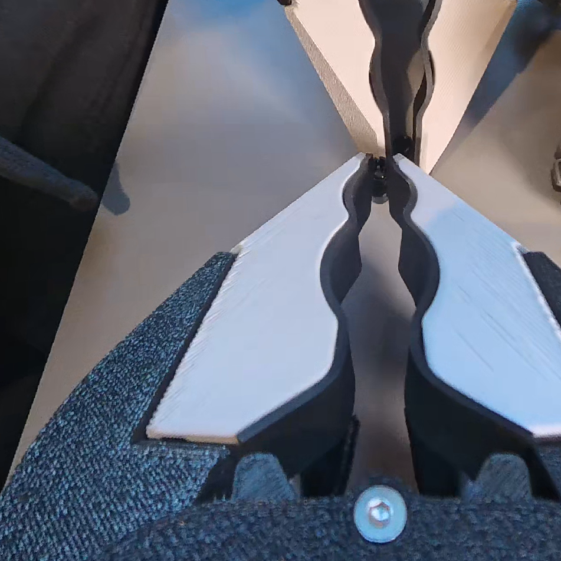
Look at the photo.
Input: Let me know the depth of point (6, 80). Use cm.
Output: Depth: 16.4cm.
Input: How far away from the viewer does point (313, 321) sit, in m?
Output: The depth is 0.082m.
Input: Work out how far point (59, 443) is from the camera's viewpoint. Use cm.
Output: 7.5cm.
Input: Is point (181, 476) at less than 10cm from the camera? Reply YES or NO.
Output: YES
